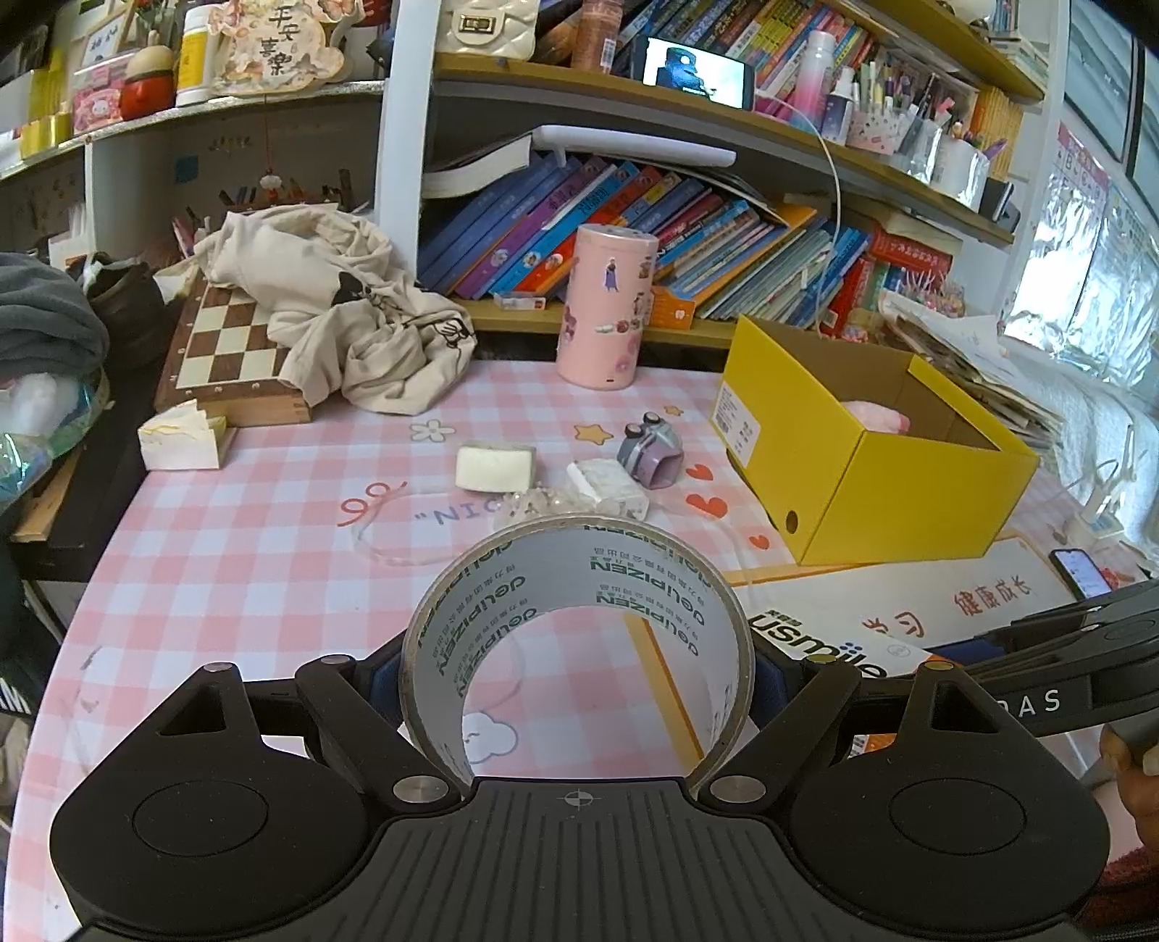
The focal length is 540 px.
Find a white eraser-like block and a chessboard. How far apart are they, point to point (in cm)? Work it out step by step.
White eraser-like block: pixel (497, 468), depth ≈ 36.8 cm
Chessboard: pixel (225, 348), depth ≈ 39.2 cm
Gap in the image plane ≈ 28.2 cm
Depth gap = 39.2 - 36.8 = 2.4 cm
Straight-line distance = √(gap in the image plane² + depth gap²) = √(28.2² + 2.4²) = 28.3 cm
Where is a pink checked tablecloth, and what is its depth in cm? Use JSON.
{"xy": [240, 537], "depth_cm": 31.6}
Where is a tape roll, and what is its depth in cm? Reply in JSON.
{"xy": [580, 580], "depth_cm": 15.4}
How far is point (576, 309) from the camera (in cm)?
52.2
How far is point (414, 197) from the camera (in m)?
0.456
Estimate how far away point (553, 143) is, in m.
0.467
